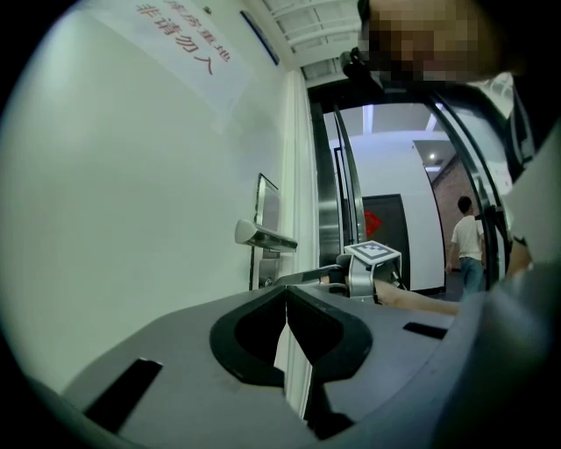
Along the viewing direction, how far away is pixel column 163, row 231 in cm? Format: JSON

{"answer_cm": 9.8}

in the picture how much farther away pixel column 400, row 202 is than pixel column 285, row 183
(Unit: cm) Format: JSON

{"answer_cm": 300.0}

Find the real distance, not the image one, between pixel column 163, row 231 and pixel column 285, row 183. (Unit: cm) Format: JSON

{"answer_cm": 27.5}

